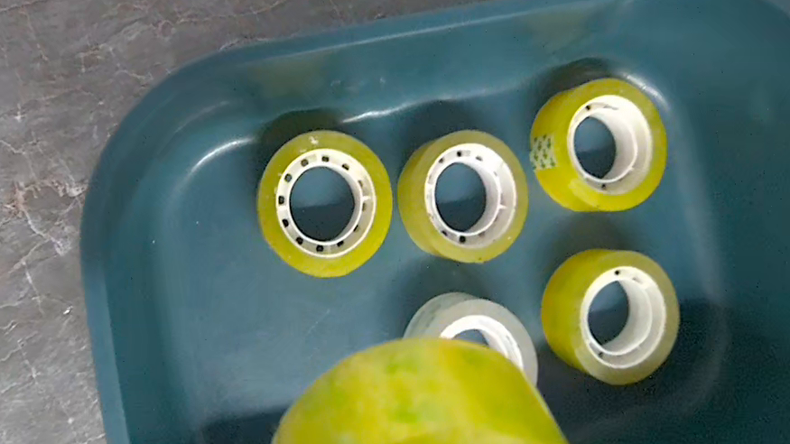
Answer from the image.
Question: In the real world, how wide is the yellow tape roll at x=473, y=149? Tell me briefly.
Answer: Probably around 4.9cm.

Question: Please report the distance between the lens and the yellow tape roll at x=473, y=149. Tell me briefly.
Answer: 23.0cm from the camera.

